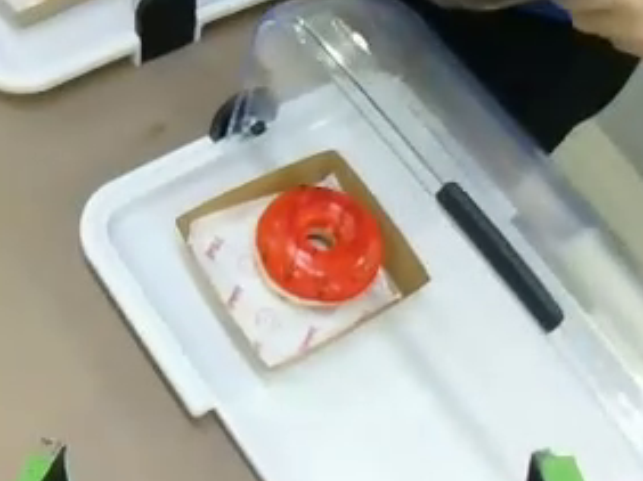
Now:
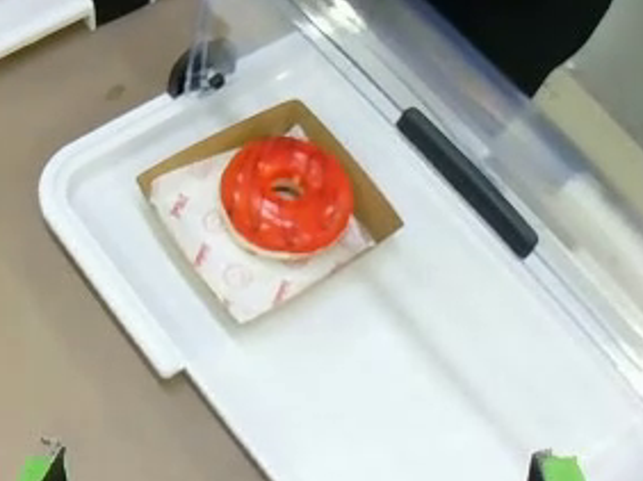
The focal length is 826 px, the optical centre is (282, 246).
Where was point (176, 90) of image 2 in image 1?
[218, 134]
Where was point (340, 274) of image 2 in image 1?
[368, 325]
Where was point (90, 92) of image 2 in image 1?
[132, 128]
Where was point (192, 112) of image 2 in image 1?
[232, 157]
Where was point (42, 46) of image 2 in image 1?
[87, 79]
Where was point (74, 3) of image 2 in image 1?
[121, 39]
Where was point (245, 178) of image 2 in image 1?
[280, 226]
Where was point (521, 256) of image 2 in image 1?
[545, 329]
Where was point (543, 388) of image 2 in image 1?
[554, 443]
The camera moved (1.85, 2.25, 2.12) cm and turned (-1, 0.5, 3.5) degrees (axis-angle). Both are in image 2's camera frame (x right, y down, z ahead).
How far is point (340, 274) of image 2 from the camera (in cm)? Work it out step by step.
In image 1: (368, 325)
Lens distortion: small
With the camera's turn undone = (368, 325) rotated by (1, -0.5, -3.5) degrees = (365, 305)
Parallax in y = 305 − 274 = 31 px
Pixels from centre = 305 − 246 = 59 px
Depth = (focal length × move down − pixels from centre × move ahead) ÷ parallax = (826 × 2.25 − 59 × 2.12) ÷ 31 = (1858.5 − 125.08) ÷ 31 = 1733.42 ÷ 31 = 55.9 cm
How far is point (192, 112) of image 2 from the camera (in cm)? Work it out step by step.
In image 1: (232, 157)
Lens distortion: small
With the camera's turn undone = (232, 157) rotated by (1, -0.5, -3.5) degrees = (219, 146)
Parallax in y = 146 − 112 = 34 px
Pixels from centre = 146 − 246 = -100 px
Depth = (focal length × move down − pixels from centre × move ahead) ÷ parallax = (826 × 2.25 − (-100) × 2.12) ÷ 34 = (1858.5 − (-212)) ÷ 34 = 2070.5 ÷ 34 = 60.9 cm
